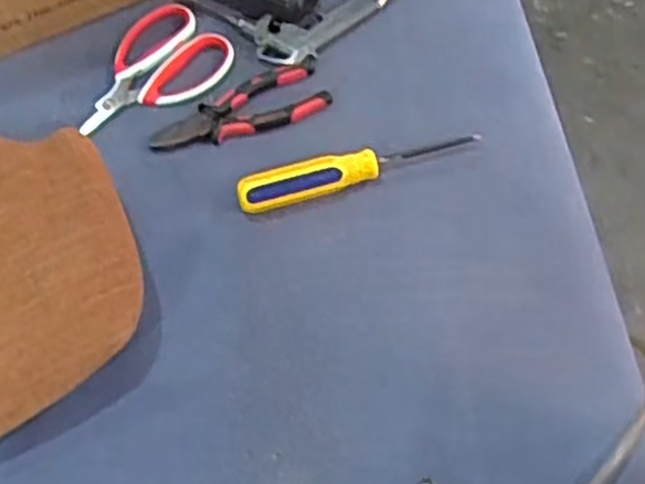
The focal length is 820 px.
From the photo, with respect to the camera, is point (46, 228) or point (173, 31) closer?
point (46, 228)

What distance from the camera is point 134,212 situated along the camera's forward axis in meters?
0.662

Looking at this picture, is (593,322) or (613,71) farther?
(613,71)

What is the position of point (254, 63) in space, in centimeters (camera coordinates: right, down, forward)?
(-6.1, -15.9, 72.9)

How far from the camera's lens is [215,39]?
0.715 meters

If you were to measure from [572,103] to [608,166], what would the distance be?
142 mm

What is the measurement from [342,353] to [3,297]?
0.244 metres

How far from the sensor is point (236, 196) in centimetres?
66.2

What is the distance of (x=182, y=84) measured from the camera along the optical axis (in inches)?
27.96

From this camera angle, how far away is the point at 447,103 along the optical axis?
0.691 meters

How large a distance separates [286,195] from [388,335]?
134 millimetres

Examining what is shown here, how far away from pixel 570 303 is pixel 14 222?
41.7 cm

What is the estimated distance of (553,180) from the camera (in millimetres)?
684

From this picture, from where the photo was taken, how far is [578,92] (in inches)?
61.88

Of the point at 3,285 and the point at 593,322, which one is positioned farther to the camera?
the point at 593,322

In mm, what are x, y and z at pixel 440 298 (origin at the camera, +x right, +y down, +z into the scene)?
(88, 43, 627)

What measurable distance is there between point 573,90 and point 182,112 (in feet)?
3.521

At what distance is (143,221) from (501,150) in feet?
0.988

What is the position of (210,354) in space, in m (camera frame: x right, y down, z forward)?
(-0.084, 0.083, 0.611)

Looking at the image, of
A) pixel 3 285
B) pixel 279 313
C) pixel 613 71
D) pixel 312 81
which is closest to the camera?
pixel 3 285

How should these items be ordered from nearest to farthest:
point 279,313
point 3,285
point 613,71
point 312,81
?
point 3,285, point 279,313, point 312,81, point 613,71

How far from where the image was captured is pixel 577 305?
63.3 centimetres

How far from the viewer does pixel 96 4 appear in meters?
0.747
